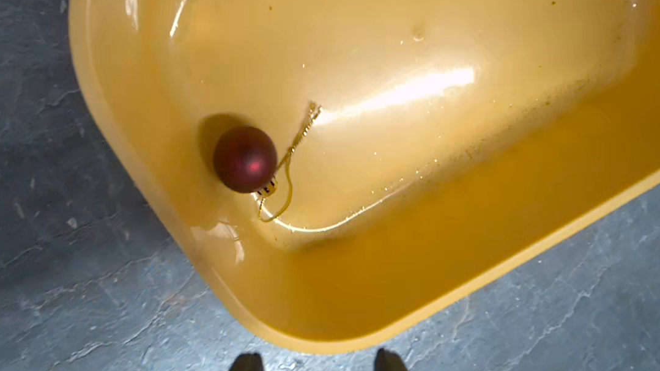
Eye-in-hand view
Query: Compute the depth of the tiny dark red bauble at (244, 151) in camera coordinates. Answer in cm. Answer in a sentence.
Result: The tiny dark red bauble at (244, 151) appears at a camera distance of 17.2 cm.
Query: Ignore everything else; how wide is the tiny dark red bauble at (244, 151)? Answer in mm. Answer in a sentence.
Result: Side to side, the width of the tiny dark red bauble at (244, 151) is about 27 mm.
